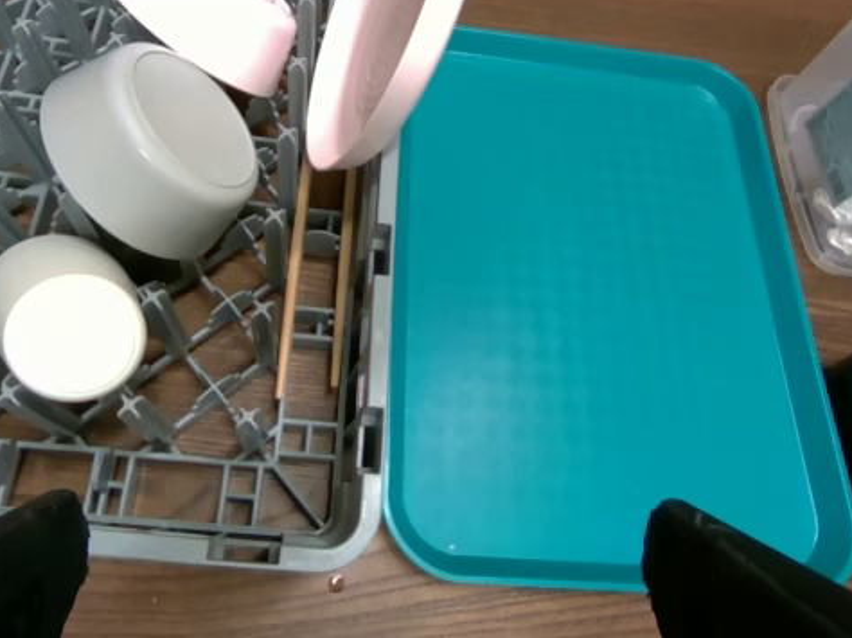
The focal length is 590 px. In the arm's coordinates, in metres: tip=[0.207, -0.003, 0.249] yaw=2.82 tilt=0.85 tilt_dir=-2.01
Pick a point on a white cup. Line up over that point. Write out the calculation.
White cup: at (63, 333)
Spot straight below the gripper: (311, 539)
Gap right in the picture ≈ -0.108 m
Gap up in the picture ≈ 0.078 m
Picture right, in the arm's axes = (cos(yaw), sin(yaw)) = (cos(2.82), sin(2.82)) = (-0.949, 0.316)
Picture up, in the arm's axes = (-sin(yaw), cos(yaw)) = (-0.316, -0.949)
Move = gap right × picture right + gap up × picture up = -0.108 × (-0.949, 0.316) + 0.078 × (-0.316, -0.949) = (0.078, -0.108) m
Goal = tip + move = (0.207, -0.003) + (0.078, -0.108) = (0.285, -0.111) m
Distance to move = √(0.078² + (-0.108)²) = 0.133 m
Lined up to begin with (within 0.02 m)? 0.133 ≥ 0.02, so no
